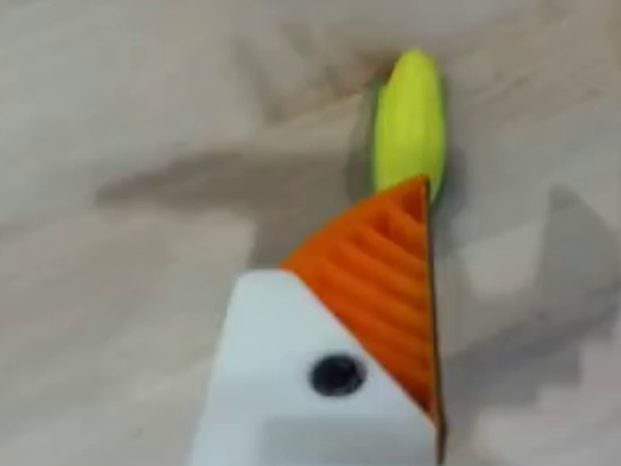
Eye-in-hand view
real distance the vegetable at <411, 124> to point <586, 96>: 11.3 centimetres.
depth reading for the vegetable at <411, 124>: 32.9 centimetres.
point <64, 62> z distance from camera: 36.3 centimetres.
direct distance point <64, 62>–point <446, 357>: 23.0 centimetres.
